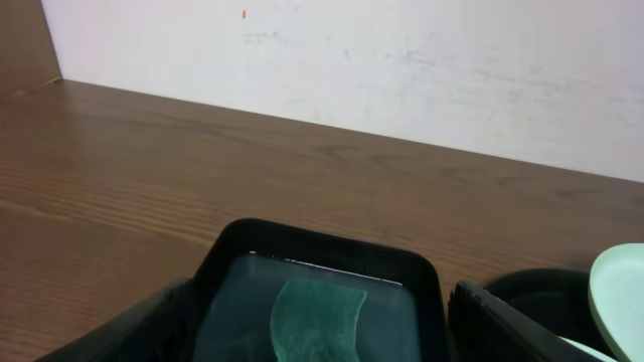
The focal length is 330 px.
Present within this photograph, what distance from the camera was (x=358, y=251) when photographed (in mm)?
294

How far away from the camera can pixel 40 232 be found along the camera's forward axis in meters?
0.299

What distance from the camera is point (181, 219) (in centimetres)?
34.2

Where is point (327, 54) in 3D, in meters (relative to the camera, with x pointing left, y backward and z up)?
(-0.005, -0.530, 0.207)

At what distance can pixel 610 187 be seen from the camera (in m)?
0.564

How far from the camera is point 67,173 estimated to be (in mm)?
377

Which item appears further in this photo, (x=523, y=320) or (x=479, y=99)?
(x=479, y=99)

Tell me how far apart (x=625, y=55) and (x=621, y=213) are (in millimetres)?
240

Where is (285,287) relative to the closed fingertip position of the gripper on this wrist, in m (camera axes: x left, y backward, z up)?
(0.030, -0.161, -0.049)

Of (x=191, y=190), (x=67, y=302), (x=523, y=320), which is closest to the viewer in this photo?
(x=523, y=320)

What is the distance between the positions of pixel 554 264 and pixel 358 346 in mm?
265

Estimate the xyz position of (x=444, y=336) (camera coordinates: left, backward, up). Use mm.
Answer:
(-86, -233, -111)

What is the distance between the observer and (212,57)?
1.804 ft

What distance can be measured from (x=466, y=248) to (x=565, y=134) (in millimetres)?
358

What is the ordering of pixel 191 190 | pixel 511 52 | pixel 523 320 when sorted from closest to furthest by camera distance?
pixel 523 320 → pixel 191 190 → pixel 511 52

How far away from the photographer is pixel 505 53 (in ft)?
1.657

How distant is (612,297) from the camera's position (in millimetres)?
304

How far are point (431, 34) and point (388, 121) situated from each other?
0.498 ft

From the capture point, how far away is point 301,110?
1.916 feet

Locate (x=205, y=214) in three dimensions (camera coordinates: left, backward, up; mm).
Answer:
(129, -354, -36)

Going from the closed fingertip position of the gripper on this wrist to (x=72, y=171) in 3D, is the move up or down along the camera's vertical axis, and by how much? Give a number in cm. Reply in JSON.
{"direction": "up", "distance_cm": 4.6}

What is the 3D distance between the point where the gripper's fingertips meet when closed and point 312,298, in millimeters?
164

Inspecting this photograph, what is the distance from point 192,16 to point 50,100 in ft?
0.882

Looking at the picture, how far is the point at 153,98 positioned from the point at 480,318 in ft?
2.107

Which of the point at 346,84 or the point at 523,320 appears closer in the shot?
the point at 523,320

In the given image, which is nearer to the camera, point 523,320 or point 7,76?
point 523,320

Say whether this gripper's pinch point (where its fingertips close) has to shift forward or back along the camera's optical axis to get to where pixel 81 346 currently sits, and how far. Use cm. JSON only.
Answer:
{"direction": "back", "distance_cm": 3.7}
